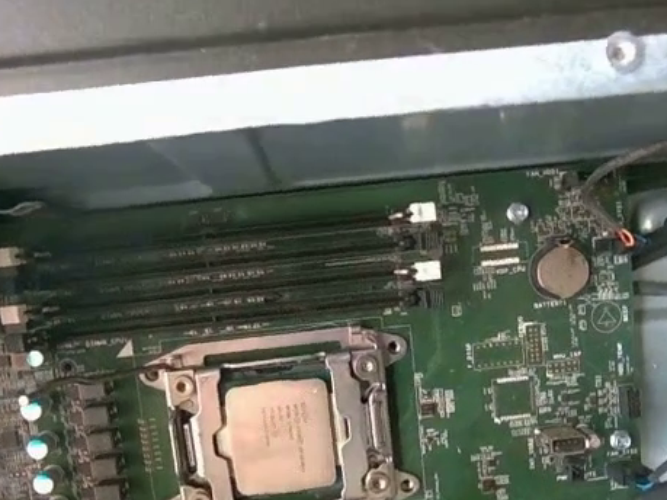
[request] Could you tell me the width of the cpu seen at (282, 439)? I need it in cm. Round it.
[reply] ~4 cm.
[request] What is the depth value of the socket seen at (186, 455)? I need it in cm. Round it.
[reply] ~22 cm.
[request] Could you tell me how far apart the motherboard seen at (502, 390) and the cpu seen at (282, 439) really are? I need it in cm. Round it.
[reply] ~9 cm.
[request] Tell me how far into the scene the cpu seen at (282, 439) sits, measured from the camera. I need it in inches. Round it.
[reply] ~9 in.
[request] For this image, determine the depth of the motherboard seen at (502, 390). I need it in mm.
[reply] ~230 mm.
